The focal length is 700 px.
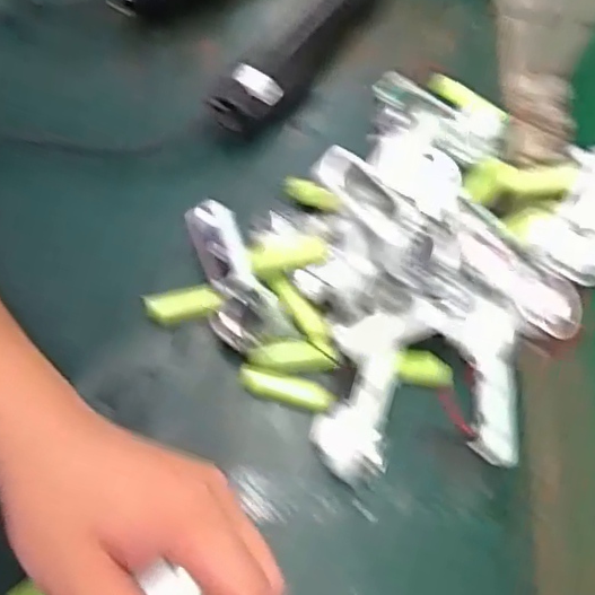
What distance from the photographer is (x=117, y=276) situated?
1.516 ft

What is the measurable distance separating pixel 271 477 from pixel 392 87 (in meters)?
0.295

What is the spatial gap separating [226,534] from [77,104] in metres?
0.351

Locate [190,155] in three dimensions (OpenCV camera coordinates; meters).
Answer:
(-0.074, -0.098, 0.475)

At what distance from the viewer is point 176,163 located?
0.473 meters

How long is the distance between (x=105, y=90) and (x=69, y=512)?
33.6 cm

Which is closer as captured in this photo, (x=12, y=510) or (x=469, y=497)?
(x=12, y=510)

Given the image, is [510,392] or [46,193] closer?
[510,392]

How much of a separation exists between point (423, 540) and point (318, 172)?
219mm

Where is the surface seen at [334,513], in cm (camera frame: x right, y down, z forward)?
(2.1, 12.6, 41.4)

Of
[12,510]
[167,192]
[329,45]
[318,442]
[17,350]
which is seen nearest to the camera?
[12,510]

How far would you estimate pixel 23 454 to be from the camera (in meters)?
0.300

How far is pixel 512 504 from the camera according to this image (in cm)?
41.6

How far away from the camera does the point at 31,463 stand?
0.298 meters

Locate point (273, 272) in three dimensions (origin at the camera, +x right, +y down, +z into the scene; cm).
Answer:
(-1.5, -1.6, 44.4)

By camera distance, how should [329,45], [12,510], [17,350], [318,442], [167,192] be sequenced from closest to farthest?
[12,510]
[17,350]
[318,442]
[167,192]
[329,45]

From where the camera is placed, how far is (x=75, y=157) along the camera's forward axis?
1.553 ft

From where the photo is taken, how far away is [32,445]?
0.987 ft

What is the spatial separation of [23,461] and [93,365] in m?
0.148

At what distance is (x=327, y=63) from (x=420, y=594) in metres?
0.371

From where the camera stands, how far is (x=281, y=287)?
44.4cm

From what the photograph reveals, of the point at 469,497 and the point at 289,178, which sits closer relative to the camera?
the point at 469,497

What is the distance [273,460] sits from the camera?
0.427 metres
